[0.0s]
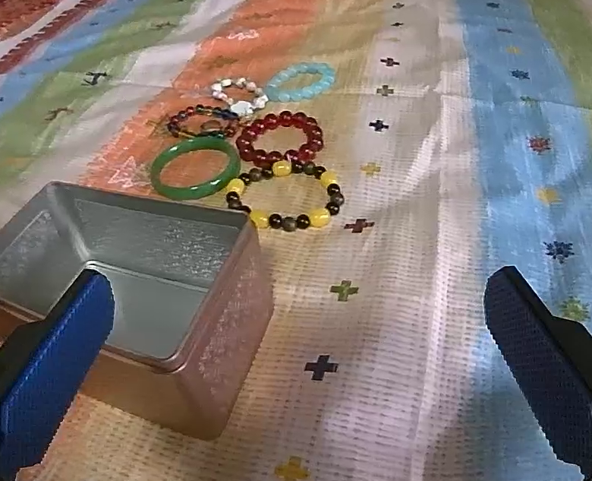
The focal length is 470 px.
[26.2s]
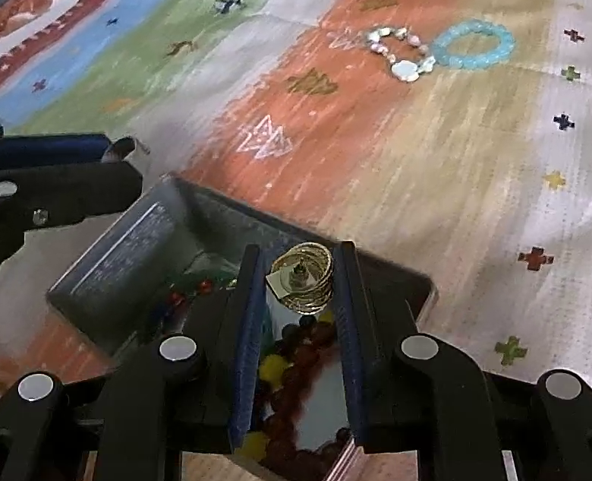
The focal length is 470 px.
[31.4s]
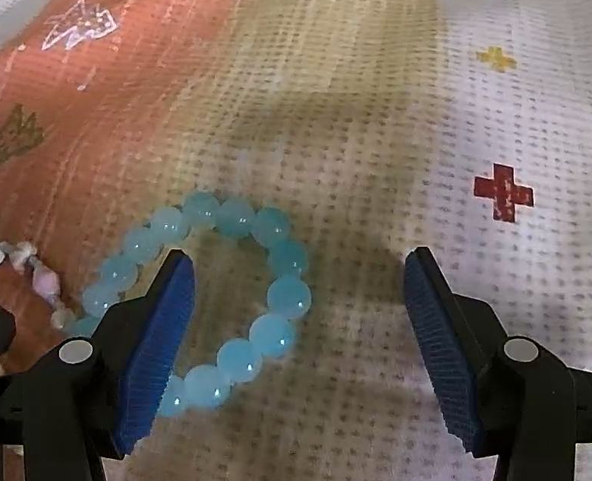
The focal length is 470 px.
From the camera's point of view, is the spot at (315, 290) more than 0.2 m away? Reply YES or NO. NO
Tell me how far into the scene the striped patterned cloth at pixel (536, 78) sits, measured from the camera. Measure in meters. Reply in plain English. 0.148 m.
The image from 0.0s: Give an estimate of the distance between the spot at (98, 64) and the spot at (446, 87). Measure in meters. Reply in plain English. approx 0.412 m
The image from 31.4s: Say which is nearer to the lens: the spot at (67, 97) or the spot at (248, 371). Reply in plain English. The spot at (248, 371) is in front.
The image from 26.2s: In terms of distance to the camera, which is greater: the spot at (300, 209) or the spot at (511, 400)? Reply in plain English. The spot at (300, 209) is deeper.
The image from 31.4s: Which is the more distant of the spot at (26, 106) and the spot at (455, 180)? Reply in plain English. I'd go with the spot at (26, 106).
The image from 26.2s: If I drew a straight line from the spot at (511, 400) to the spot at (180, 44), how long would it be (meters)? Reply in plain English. They're about 0.411 m apart.
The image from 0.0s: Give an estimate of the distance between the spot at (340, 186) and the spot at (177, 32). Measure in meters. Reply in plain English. That's roughly 0.369 m.
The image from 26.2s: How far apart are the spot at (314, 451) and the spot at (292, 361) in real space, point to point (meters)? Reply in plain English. 0.046 m
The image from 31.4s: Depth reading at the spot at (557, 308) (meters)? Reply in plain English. That's 0.113 m.
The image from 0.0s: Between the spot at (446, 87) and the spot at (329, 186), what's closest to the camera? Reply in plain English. The spot at (329, 186), by the look of it.
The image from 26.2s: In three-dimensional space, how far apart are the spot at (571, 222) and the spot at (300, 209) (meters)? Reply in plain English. Best guess: 0.162 m.
